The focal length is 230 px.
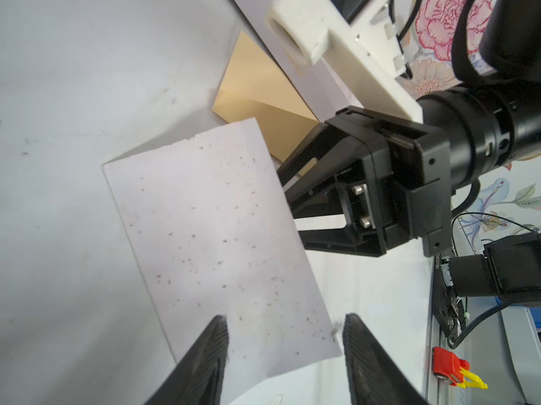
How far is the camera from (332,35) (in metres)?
0.10

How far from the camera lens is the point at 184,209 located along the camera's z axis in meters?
0.13

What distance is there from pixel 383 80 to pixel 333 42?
0.094 feet

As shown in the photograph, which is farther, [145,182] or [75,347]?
[145,182]

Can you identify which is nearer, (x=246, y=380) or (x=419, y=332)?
(x=246, y=380)

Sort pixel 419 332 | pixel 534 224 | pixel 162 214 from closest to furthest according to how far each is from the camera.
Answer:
pixel 162 214 → pixel 419 332 → pixel 534 224

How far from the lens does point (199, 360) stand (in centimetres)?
7.3

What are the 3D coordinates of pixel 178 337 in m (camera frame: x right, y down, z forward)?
(-0.046, 0.063, 0.122)

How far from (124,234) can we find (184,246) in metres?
0.03

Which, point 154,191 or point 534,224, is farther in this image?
point 534,224

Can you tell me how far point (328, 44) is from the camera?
103mm

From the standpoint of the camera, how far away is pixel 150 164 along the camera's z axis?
0.428 feet

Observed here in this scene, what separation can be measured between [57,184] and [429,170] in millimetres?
158

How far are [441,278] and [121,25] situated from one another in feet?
1.62

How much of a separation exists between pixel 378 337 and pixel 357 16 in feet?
0.84

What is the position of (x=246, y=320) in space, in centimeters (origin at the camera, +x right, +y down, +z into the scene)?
(-1.1, 5.5, 11.8)

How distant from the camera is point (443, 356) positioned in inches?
11.39

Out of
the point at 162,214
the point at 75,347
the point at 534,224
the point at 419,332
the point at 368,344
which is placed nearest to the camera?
the point at 368,344

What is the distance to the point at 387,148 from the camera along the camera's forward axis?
0.10m

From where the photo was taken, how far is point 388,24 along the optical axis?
106 millimetres

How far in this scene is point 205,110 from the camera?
0.17m

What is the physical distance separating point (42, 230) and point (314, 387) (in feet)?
0.59

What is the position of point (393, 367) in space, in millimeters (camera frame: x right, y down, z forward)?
(36, 45, 66)
